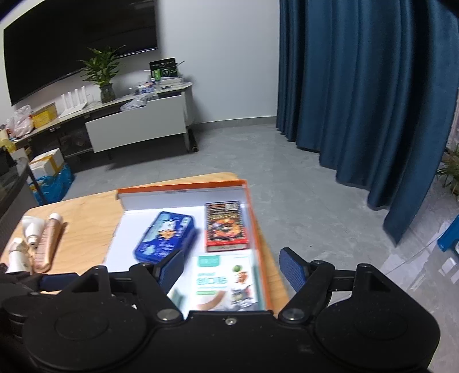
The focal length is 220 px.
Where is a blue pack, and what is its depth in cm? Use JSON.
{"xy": [171, 232], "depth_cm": 28.1}
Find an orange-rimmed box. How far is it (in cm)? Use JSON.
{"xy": [142, 203], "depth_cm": 36.4}
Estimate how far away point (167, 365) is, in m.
0.037
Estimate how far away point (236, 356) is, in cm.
4.1
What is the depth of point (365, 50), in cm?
62.3
